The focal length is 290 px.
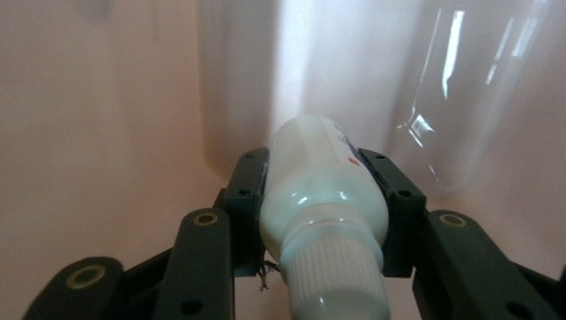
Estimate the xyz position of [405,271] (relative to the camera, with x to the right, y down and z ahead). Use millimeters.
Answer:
(34, 31, 79)

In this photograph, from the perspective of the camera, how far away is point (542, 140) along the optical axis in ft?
0.415

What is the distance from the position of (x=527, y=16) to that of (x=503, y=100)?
0.034m

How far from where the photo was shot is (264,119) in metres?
0.145

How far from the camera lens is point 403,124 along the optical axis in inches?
5.53

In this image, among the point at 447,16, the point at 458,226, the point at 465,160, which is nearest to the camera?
the point at 458,226

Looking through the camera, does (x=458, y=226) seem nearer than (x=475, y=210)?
Yes

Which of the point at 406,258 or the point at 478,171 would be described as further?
the point at 478,171

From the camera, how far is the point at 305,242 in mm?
63

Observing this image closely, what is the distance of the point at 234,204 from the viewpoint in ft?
0.249

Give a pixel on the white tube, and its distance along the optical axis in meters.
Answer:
[319,200], 0.070 meters

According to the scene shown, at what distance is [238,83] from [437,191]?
118mm

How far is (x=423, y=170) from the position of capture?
0.150m

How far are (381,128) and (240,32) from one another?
8.0 centimetres

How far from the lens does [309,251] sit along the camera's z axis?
0.061 m

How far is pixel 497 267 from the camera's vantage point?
0.056m

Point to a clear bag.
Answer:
[461, 86]

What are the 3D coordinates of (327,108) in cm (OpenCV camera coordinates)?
(2.2, -2.5, 14.0)

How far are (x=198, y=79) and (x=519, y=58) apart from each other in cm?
14.2
